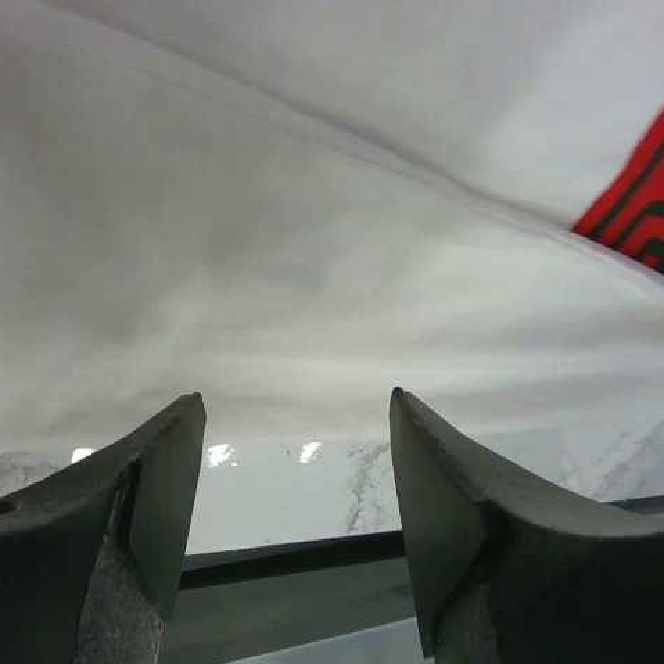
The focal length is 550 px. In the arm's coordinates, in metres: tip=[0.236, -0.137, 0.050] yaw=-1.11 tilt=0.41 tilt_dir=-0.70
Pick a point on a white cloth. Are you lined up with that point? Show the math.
White cloth: pixel (101, 229)
Going straight down, the gripper lands at: (255, 331)
Error right in the picture ≈ -0.036 m
Error up in the picture ≈ 0.046 m
Picture right, in the arm's axes = (cos(yaw), sin(yaw)) = (cos(-1.11), sin(-1.11)) = (0.445, -0.896)
Picture up, in the arm's axes = (-sin(yaw), cos(yaw)) = (0.896, 0.445)
Move = error right · picture right + error up · picture up = -0.036 · (0.445, -0.896) + 0.046 · (0.896, 0.445) = (0.025, 0.053) m
Goal = tip + move = (0.236, -0.137) + (0.025, 0.053) = (0.261, -0.084) m
Distance to move = √(0.025² + 0.053²) = 0.059 m
Lined up (within 0.02 m)? 0.059 ≥ 0.02, so no
